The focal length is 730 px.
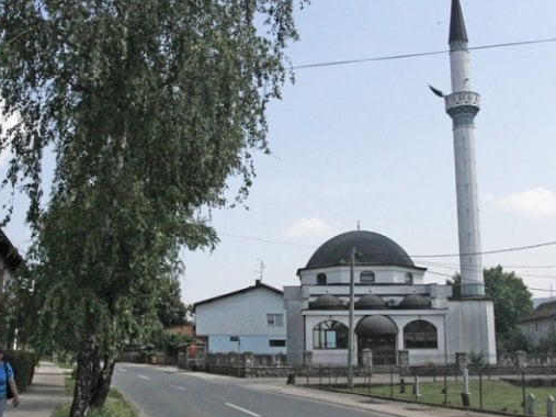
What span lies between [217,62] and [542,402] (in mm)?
23997

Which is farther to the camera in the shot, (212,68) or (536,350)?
(536,350)

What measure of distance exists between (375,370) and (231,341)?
93.2ft

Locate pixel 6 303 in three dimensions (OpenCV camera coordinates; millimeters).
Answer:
(-4834, 1687, 12853)

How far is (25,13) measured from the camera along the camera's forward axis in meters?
10.6

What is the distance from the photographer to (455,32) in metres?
65.3

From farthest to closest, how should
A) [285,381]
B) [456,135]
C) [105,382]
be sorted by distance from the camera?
[456,135], [285,381], [105,382]

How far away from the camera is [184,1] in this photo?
1107 centimetres

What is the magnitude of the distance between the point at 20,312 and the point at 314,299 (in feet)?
185

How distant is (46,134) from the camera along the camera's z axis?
11.7 m

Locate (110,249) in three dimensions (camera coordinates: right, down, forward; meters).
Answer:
(-2.56, 0.63, 11.11)

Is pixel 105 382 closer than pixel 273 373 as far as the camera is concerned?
Yes

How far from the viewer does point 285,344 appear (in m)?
77.8

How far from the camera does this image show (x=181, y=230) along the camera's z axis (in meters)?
12.6

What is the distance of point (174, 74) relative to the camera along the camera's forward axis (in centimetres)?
1134

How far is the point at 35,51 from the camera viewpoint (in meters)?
10.8

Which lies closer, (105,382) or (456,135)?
(105,382)

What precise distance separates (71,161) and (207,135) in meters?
2.16

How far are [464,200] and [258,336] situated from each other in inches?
1127

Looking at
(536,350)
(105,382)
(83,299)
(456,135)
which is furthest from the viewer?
(536,350)

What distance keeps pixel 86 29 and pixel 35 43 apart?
0.93m

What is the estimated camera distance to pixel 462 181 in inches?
2468

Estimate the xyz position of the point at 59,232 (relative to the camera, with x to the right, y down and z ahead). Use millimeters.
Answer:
(-3361, 363, 11168)
